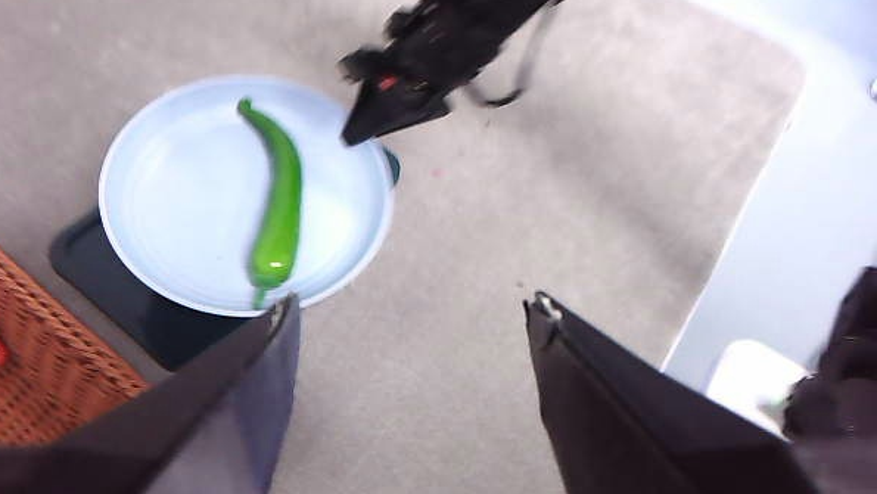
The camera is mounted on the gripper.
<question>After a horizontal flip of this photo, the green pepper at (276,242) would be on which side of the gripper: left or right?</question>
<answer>right</answer>
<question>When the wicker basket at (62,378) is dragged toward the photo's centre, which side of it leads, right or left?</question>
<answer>right</answer>
